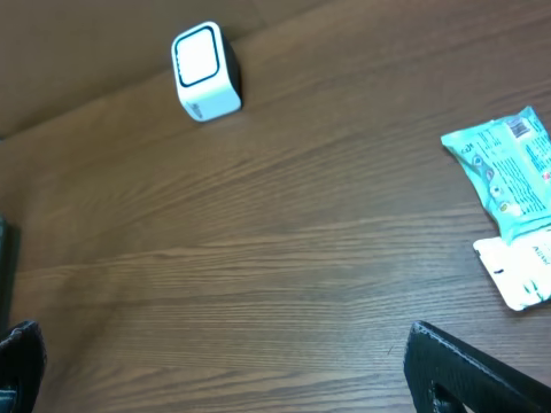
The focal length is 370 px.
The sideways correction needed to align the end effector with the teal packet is 11.0 inches right.
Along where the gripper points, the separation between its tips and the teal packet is 9.5 inches.
